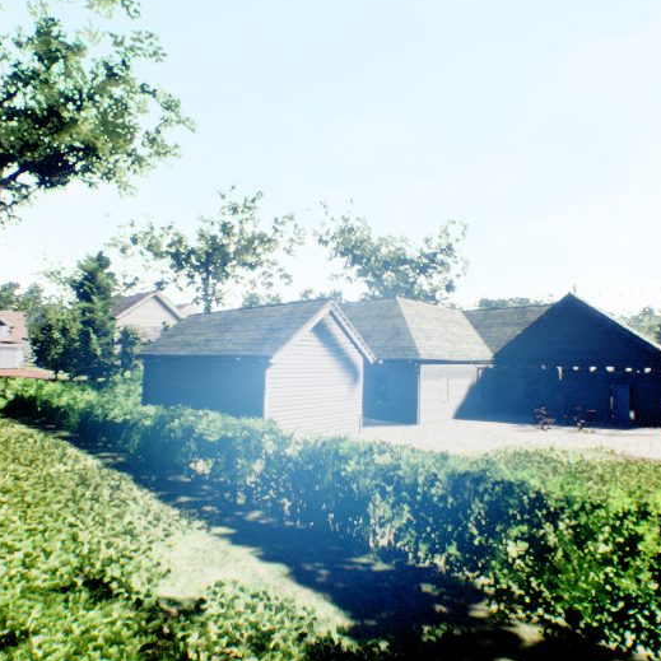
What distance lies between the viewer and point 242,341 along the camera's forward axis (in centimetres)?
1607

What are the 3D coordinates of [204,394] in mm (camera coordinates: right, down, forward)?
(-5164, 2638, 16986)

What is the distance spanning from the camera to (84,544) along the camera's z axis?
6493 millimetres

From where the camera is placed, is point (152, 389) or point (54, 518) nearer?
point (54, 518)

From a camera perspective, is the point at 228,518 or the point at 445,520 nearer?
the point at 445,520

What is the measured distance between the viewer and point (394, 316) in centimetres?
2657

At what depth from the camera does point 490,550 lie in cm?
515

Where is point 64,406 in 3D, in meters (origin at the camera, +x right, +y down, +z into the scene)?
(-11.93, 3.45, 18.76)

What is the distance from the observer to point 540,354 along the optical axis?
87.0 feet

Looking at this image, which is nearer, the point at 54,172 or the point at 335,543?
the point at 335,543

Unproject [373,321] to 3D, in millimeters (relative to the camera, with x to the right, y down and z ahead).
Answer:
(2944, -572, 27271)

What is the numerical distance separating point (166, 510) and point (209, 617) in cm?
422

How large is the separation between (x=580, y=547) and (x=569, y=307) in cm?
2462

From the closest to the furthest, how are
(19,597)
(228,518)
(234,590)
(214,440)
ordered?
(19,597) → (234,590) → (228,518) → (214,440)

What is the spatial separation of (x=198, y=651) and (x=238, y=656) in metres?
0.47

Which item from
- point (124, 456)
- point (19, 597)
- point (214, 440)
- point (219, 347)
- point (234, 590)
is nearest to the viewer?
point (19, 597)

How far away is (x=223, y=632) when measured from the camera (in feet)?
15.2

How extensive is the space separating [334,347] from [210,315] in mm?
8288

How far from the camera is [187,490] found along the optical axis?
999 centimetres

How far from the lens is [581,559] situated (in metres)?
4.61

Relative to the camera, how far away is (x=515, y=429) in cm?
2027

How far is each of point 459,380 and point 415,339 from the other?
159 inches

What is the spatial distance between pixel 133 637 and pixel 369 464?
12.8 feet
